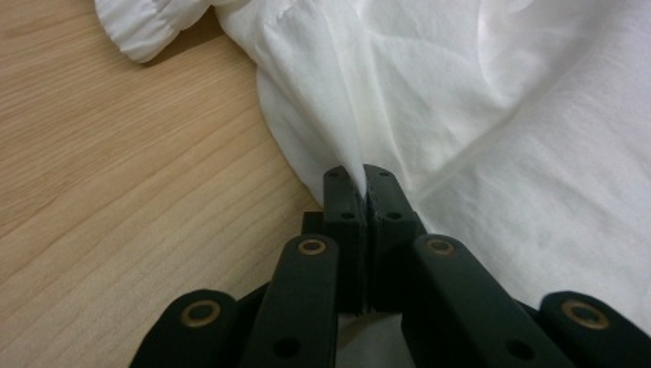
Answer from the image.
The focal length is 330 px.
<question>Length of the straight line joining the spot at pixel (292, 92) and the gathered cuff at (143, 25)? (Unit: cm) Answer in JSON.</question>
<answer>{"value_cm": 7.1}</answer>
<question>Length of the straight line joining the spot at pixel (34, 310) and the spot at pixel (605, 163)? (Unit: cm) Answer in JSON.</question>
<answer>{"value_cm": 19.2}</answer>
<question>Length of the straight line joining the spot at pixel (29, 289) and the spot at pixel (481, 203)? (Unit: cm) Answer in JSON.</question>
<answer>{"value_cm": 13.9}</answer>
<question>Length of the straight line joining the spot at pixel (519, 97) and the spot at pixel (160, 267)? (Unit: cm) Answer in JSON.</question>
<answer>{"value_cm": 15.0}</answer>
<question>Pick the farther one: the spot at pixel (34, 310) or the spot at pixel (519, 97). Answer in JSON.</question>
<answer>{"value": "spot at pixel (519, 97)"}</answer>
